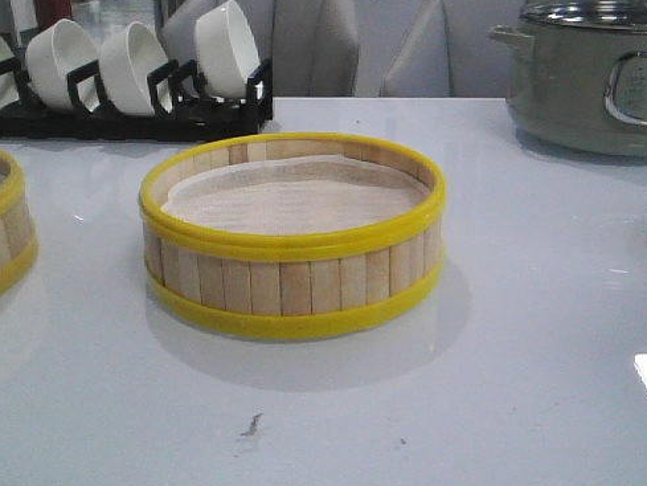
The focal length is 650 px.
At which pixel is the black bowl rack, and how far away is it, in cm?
(0, 106), 84.8 cm
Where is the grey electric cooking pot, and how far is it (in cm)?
(631, 94), 63.6 cm
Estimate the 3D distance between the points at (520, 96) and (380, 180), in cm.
26.5
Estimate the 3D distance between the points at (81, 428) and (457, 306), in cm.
24.3
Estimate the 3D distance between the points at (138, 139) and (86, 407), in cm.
47.0
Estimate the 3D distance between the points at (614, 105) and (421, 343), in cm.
38.0
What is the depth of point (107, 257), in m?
0.51
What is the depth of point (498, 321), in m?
0.43
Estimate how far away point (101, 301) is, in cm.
45.1
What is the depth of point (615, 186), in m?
0.66
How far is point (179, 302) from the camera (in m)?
0.42
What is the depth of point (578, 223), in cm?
56.2
